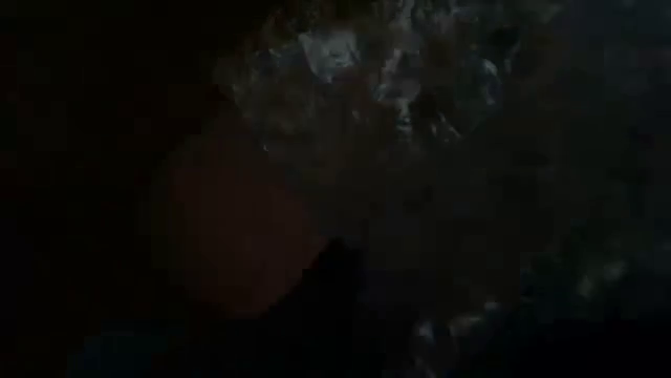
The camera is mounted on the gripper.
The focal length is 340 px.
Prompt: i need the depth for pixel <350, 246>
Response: 8.5 cm

